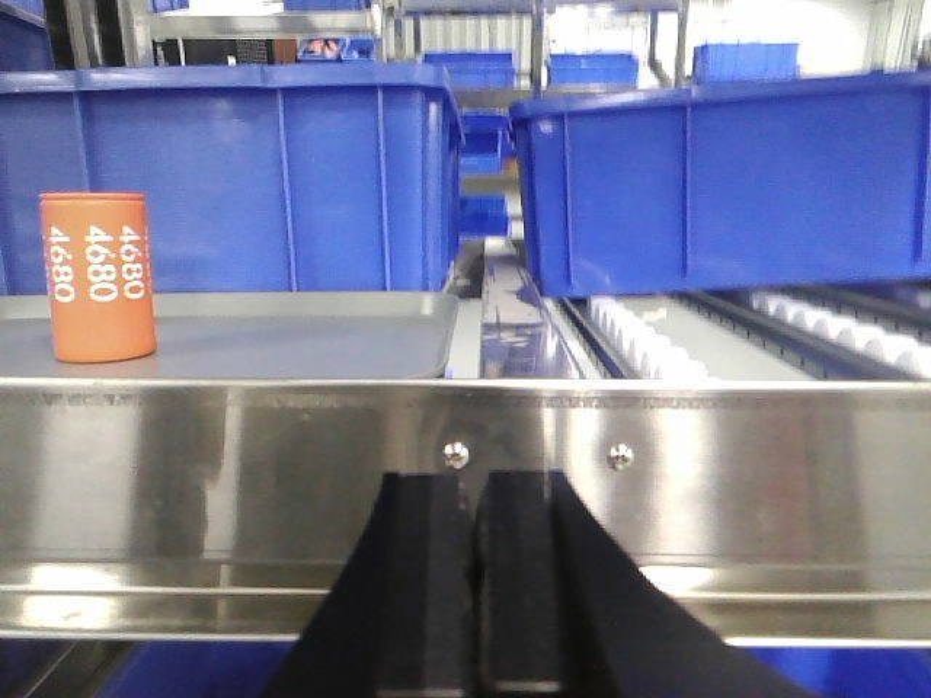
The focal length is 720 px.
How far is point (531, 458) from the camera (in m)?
0.252
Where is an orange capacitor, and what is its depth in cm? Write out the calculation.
Location: (95, 233)
Opposite edges: (92, 194), (105, 361)
Span in pixels = √((105 − 92)² + (361 − 194)²) = 168 px
True span ≈ 8.0 cm
Distance from the camera = focal length × true span / span in pixels = 720 × 8.0 / 168 = 34.3 cm
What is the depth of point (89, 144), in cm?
48.7
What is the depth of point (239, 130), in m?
0.485
